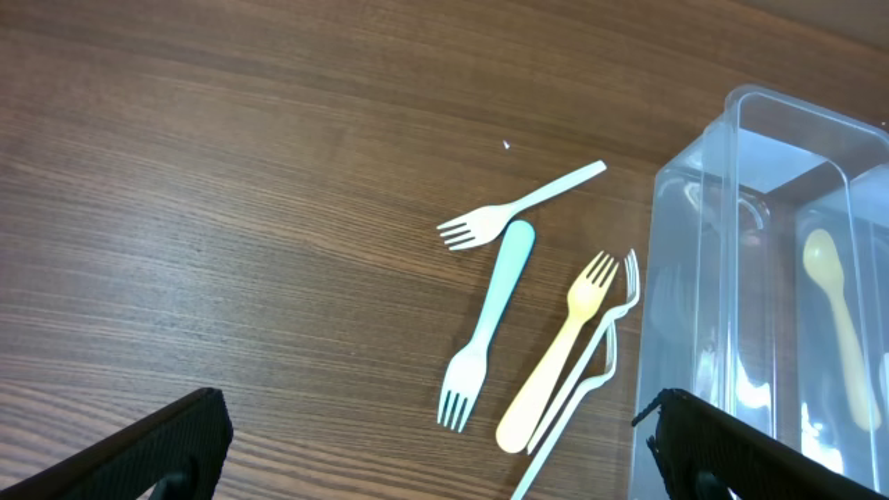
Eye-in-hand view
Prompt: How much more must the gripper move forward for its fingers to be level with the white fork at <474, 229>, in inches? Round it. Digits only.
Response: 9

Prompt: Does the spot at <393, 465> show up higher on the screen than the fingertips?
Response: no

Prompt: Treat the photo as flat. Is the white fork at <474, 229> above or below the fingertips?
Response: above

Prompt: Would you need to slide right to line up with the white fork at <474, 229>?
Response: yes

